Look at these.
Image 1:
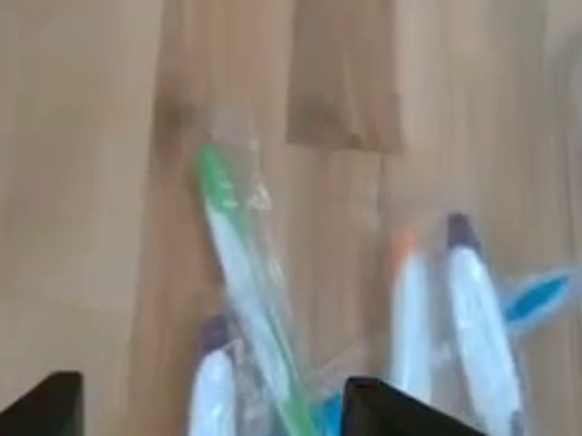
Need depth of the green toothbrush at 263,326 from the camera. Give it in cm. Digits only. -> 25.3
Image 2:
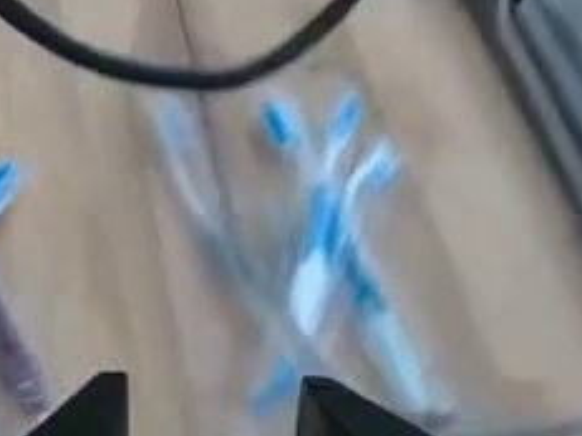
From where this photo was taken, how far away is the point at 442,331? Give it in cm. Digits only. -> 39.6
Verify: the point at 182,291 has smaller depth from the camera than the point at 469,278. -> yes
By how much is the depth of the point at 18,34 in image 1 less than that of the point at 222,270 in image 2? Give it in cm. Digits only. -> 10.3
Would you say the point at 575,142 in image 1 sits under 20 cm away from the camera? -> no
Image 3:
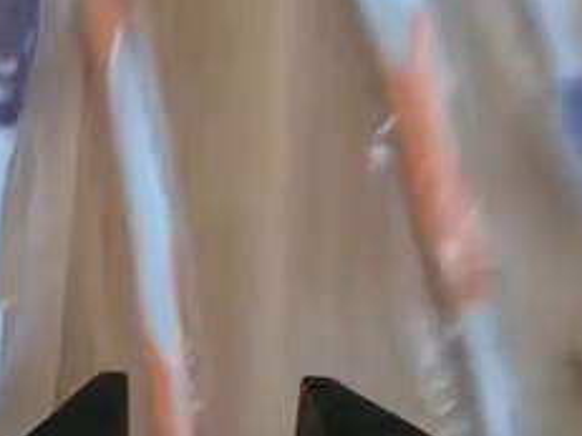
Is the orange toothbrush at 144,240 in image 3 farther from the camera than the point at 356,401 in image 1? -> yes
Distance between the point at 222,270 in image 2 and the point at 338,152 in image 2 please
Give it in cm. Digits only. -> 10.5
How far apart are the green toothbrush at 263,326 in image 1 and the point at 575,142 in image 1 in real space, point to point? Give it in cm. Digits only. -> 12.4
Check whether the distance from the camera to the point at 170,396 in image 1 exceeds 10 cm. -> yes
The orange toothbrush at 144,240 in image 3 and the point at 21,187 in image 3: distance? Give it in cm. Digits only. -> 2.7
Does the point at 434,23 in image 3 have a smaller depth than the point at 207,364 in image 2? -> yes
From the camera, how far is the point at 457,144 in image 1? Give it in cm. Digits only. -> 28.5
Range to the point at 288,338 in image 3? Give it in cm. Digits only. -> 16.0
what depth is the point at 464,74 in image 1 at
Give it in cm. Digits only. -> 29.1
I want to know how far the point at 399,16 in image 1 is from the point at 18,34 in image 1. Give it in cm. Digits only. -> 12.7
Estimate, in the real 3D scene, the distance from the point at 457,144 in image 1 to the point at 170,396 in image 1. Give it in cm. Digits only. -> 12.5
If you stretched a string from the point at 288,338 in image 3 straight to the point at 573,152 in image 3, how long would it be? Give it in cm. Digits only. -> 7.1
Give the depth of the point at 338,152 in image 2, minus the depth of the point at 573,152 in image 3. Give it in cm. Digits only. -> 25.0
